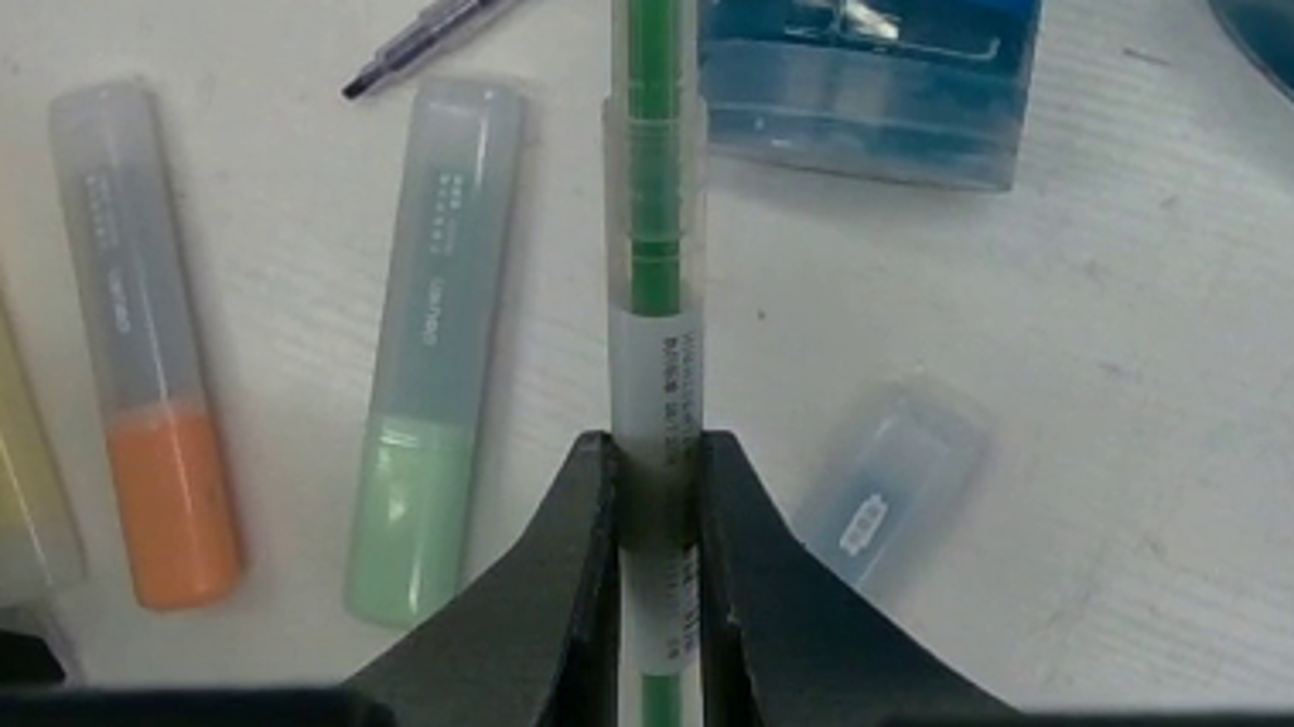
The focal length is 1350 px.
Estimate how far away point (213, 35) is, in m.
0.30
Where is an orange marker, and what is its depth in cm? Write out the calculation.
Pixel: (165, 459)
Opposite edges: (96, 85), (193, 605)
Apparent size = sqrt((193 - 96)**2 + (605 - 85)**2) = 529 px
Actual size ~ 11.7 cm
Depth = focal length * actual size / apparent size = 1350 * 11.7 / 529 = 29.9 cm
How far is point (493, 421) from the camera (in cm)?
29.5
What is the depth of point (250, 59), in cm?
30.3
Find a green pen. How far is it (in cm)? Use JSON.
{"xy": [653, 114], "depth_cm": 12.4}
